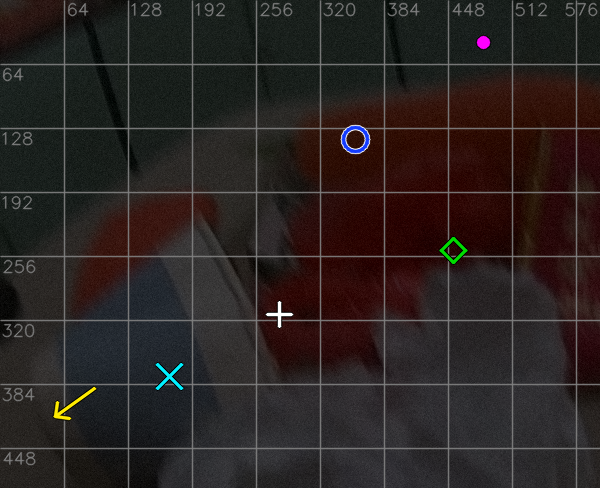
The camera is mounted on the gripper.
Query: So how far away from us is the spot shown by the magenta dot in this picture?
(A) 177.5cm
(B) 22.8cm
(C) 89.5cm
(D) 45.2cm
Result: (A)
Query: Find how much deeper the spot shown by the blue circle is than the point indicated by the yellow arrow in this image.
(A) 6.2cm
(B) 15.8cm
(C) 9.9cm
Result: (A)
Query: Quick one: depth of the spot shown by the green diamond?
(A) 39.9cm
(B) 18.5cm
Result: (B)
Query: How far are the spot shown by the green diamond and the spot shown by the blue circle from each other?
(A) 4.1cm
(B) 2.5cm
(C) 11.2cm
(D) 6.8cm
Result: (D)
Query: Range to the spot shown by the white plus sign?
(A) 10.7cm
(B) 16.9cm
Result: (B)
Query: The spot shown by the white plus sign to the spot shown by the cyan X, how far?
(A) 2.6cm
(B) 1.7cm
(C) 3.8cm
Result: (C)
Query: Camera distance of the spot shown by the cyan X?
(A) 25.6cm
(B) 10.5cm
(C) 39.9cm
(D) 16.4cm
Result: (D)
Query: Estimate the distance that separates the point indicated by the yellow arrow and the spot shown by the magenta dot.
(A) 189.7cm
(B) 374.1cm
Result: (A)
